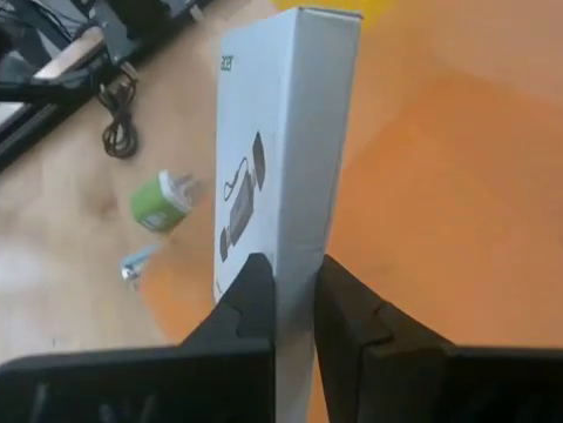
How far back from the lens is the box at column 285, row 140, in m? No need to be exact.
0.08 metres
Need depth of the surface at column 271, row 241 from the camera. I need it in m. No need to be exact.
0.09 metres
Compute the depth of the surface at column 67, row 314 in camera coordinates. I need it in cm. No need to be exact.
31 centimetres
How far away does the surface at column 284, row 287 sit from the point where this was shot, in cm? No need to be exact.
9 centimetres
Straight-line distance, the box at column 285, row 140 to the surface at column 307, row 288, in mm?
35 millimetres
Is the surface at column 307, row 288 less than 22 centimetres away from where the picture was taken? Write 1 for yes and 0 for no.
1
